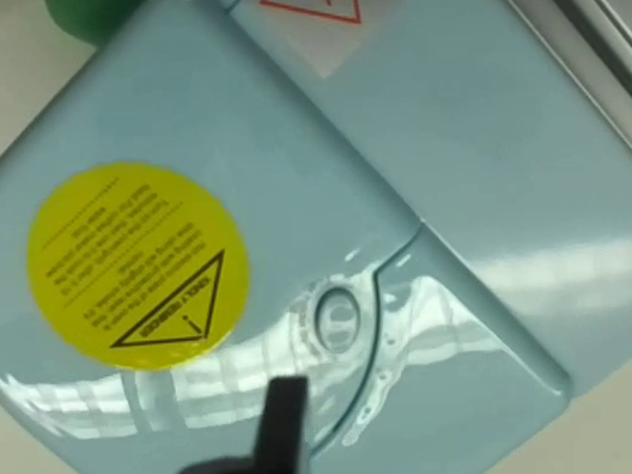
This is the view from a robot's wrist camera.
A string stretched from pixel 584,210 to the round button seen at 338,320 would measure 0.080 m.
The depth of the round button seen at 338,320 is 0.263 m.
From the lens, pixel 128,371 is about 0.270 m away.
The segment joining pixel 128,371 and pixel 515,401 has a length of 0.121 m.
The Euclidean distance from pixel 228,157 to pixel 390,471 measures 0.115 m.
